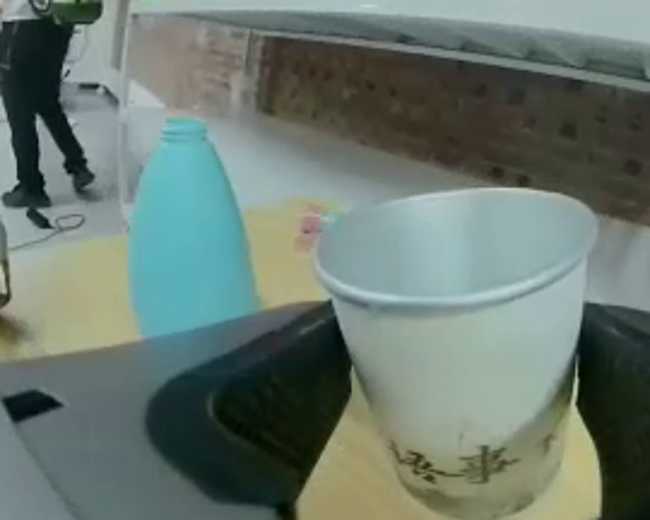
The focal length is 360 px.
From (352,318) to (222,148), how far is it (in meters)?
1.136

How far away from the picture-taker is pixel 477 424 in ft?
0.266

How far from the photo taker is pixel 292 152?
3.682ft

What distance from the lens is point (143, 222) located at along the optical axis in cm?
22.1

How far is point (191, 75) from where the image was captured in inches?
94.97

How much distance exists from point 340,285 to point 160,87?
3543mm

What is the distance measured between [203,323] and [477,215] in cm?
19.3

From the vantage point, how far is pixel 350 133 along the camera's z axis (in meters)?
1.355

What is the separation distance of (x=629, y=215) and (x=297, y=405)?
953mm

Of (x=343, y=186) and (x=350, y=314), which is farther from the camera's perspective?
(x=343, y=186)

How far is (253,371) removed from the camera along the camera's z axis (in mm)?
81

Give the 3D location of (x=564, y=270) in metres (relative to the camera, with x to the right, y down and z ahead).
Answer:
(0.045, 0.005, 0.062)

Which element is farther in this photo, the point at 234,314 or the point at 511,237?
the point at 234,314

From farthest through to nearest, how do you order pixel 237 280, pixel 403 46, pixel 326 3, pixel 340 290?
pixel 403 46, pixel 326 3, pixel 237 280, pixel 340 290

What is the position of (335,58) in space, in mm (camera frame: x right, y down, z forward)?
(1, -772, 1316)

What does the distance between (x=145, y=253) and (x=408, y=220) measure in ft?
0.563

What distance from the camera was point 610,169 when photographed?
68.9 centimetres

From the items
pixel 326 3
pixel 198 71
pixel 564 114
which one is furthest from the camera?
pixel 198 71

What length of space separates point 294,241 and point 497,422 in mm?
338

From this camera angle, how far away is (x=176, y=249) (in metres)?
0.222

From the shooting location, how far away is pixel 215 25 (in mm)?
2035

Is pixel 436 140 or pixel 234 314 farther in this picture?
pixel 436 140

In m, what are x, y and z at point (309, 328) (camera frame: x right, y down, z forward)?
(-0.004, 0.017, 0.097)
